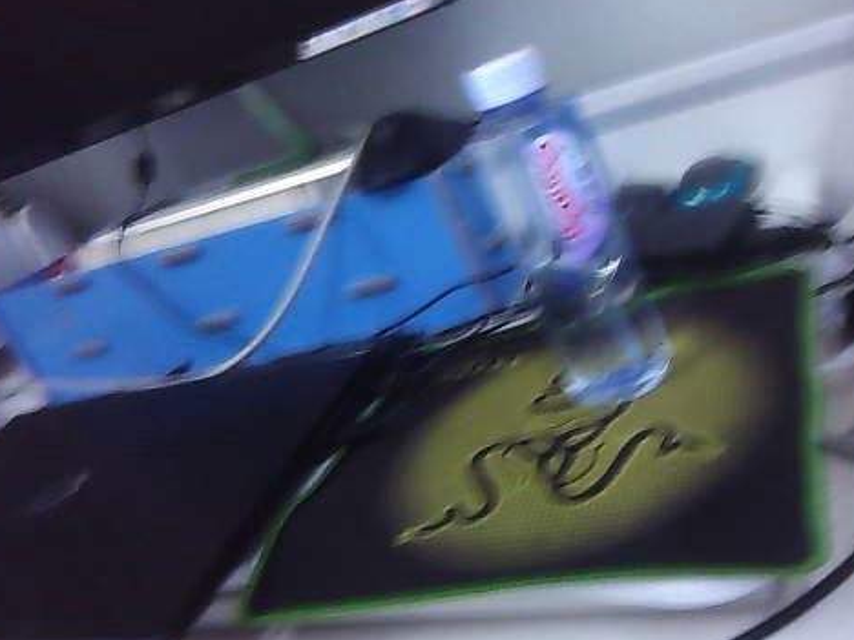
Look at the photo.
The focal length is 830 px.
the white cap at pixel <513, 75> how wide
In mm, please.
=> The real-world width of the white cap at pixel <513, 75> is close to 20 mm.
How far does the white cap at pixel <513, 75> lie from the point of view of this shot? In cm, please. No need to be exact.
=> The estimated depth of the white cap at pixel <513, 75> from the camera is 38 cm.
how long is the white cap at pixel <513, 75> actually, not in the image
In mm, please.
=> The actual length of the white cap at pixel <513, 75> is close to 38 mm.
